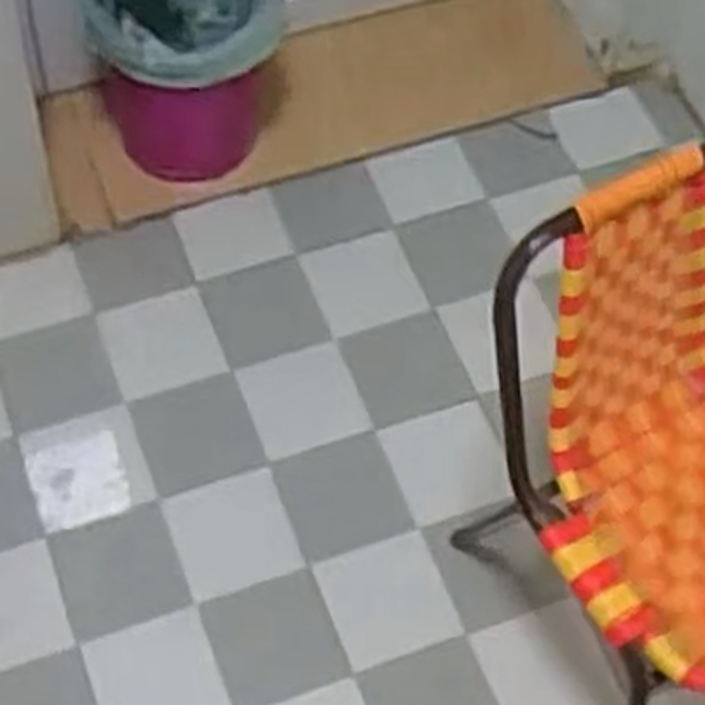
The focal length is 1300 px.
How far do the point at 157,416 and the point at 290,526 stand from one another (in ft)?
0.811

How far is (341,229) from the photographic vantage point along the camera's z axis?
6.372 feet

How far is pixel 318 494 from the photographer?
1.732 metres

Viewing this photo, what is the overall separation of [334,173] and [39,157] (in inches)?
17.41

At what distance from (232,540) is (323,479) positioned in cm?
15.3

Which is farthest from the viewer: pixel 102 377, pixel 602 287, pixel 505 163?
pixel 505 163

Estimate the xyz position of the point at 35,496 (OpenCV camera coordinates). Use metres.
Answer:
(-0.413, 0.187, 1.677)

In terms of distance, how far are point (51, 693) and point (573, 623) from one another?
2.147ft

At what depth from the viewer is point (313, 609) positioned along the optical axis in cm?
162.6

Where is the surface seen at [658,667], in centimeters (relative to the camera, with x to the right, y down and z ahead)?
(30.8, 31.7, 130.6)

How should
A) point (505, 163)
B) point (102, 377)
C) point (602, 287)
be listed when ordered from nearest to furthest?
1. point (602, 287)
2. point (102, 377)
3. point (505, 163)

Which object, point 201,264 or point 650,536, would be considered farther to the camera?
point 201,264

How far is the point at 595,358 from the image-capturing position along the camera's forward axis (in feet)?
4.403

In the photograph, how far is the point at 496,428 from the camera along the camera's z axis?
1878 mm

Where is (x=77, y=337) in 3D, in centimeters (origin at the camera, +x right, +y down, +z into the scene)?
(-37.9, -2.0, 178.6)

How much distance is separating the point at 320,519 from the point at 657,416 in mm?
486

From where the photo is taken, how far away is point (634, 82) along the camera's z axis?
2.130 m

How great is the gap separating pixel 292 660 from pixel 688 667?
507mm

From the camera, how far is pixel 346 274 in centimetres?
187.4

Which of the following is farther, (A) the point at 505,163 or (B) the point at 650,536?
(A) the point at 505,163

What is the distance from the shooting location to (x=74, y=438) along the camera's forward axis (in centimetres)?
172.3

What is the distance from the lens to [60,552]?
1.652 metres

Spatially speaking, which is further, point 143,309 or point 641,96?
point 641,96
